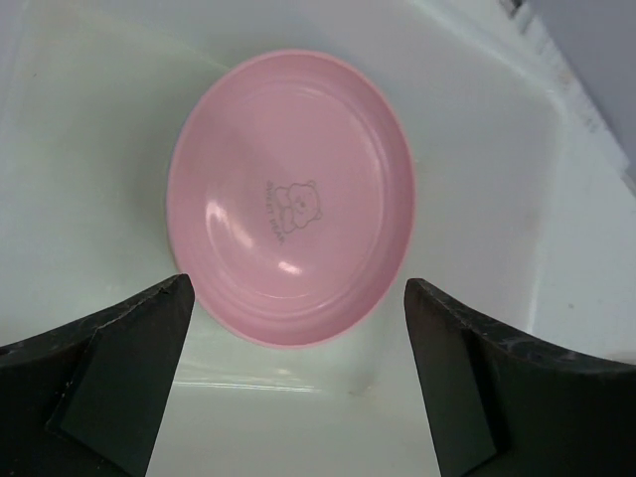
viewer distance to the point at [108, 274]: 0.255 m
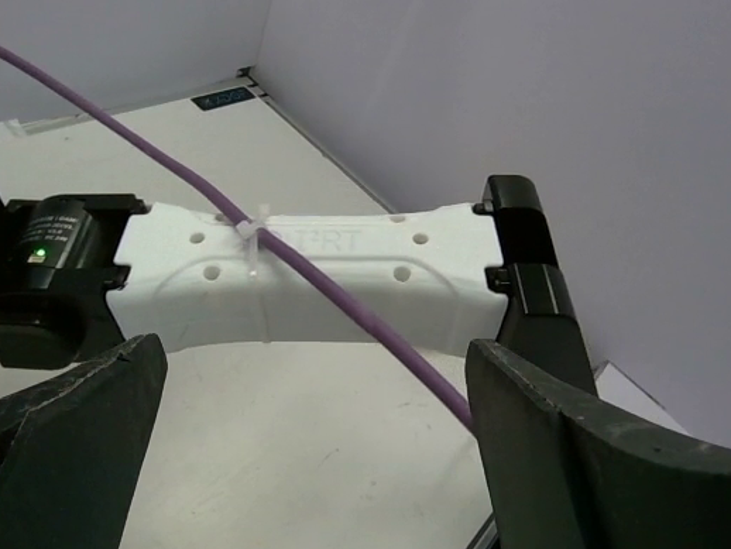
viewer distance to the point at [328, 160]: 0.862 m
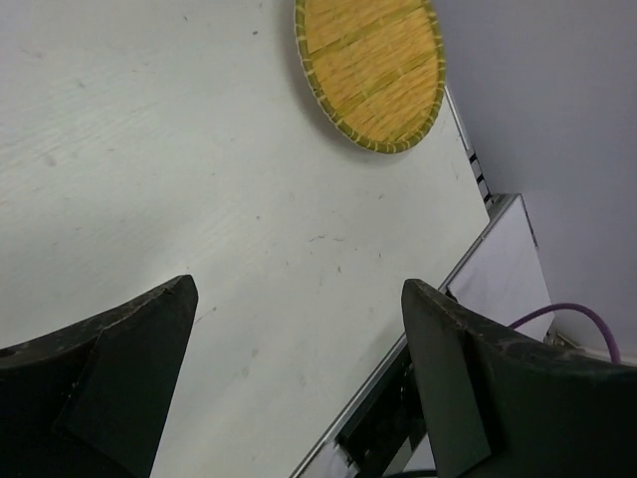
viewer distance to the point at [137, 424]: 0.102 m
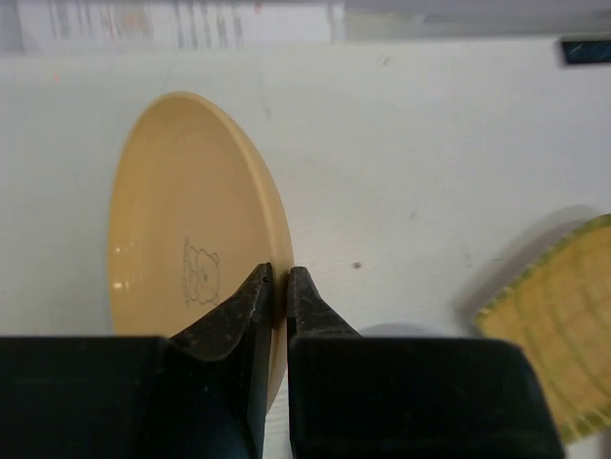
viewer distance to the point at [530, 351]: 0.344 m
